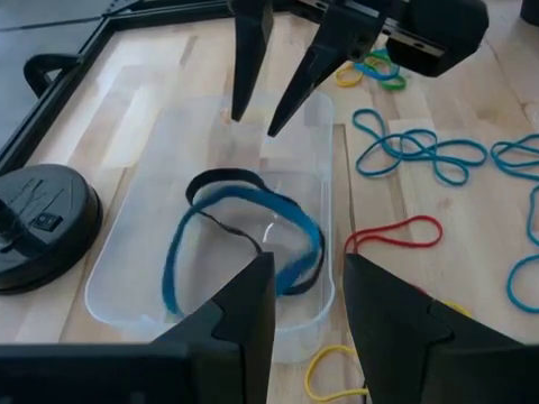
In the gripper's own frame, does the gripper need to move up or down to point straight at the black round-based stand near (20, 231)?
Move the gripper down.
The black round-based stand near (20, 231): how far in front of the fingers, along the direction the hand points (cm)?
Around 17.9cm forward.
